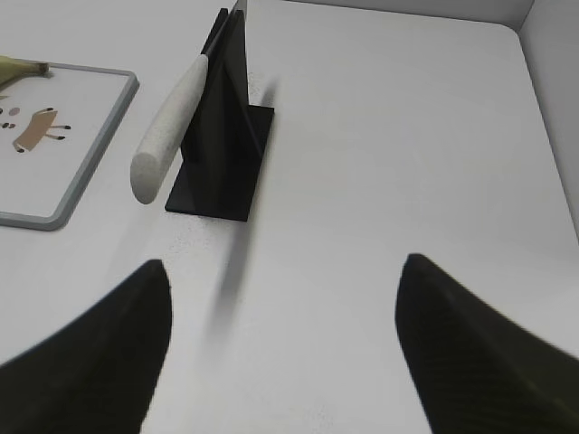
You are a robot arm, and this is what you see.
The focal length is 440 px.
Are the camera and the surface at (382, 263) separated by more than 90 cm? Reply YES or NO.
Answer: NO.
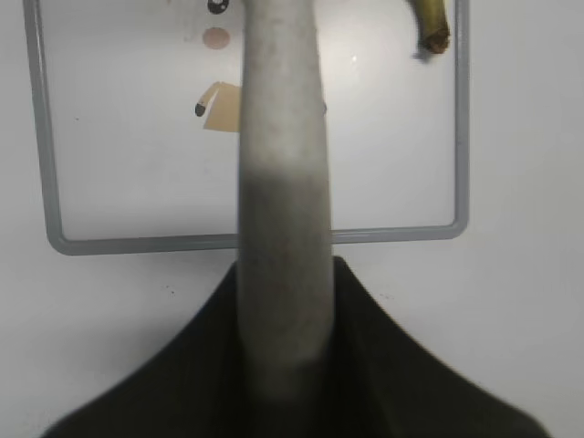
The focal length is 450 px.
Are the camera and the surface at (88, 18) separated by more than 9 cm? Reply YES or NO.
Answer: YES.
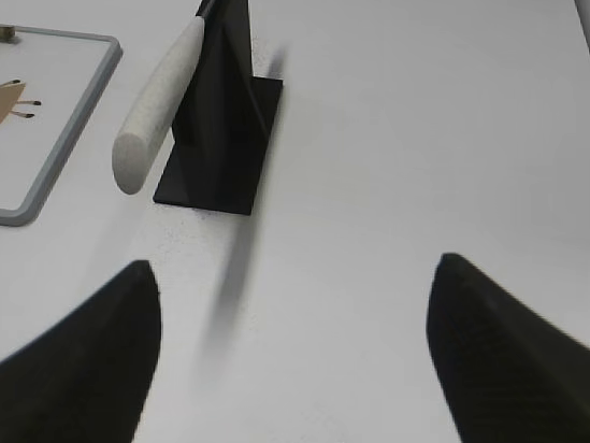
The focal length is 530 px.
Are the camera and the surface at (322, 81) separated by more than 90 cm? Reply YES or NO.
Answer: NO.
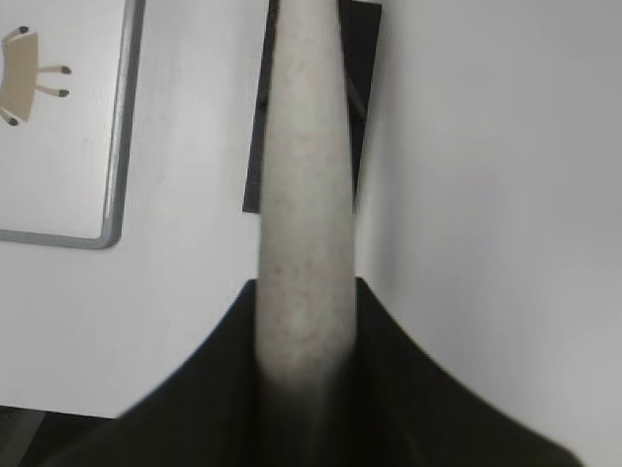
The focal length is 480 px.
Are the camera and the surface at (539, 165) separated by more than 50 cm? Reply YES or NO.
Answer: NO.
